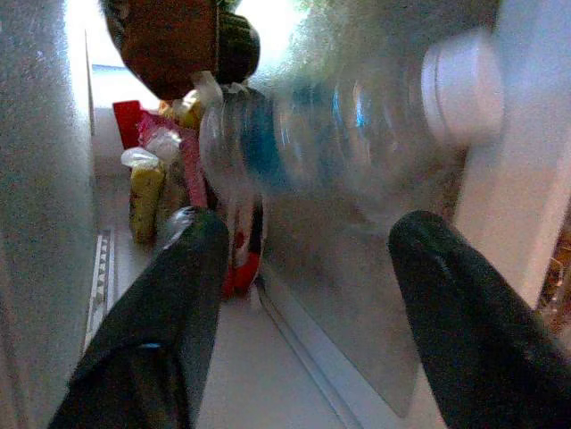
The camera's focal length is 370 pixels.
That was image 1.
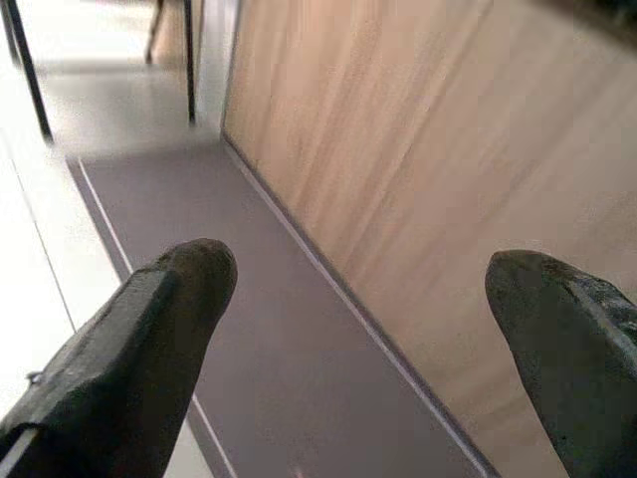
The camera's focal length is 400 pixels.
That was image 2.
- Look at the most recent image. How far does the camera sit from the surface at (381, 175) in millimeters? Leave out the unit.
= 867
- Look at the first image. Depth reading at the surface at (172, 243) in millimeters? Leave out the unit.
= 78
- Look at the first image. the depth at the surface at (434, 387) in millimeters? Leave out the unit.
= 77
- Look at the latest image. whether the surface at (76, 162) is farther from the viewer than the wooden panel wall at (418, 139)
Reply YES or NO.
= YES
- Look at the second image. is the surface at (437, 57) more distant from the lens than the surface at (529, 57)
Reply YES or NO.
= YES
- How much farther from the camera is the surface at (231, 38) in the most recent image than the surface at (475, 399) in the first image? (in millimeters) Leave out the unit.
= 1047
